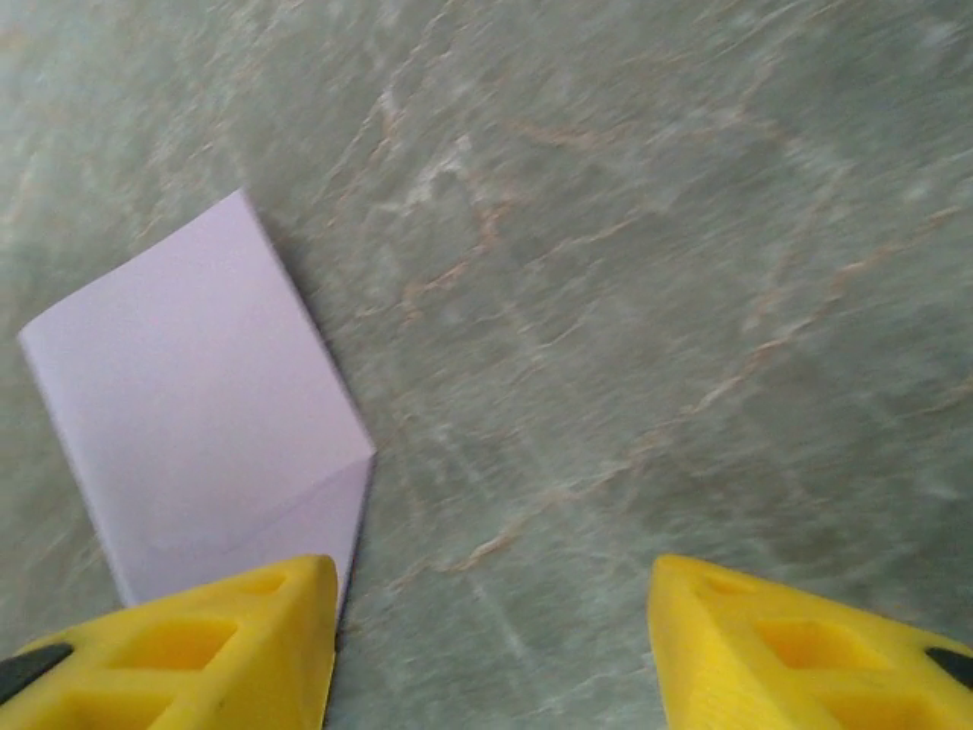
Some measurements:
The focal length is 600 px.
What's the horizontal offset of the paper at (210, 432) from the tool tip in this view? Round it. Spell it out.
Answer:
left: three inches
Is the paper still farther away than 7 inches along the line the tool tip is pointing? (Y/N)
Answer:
N
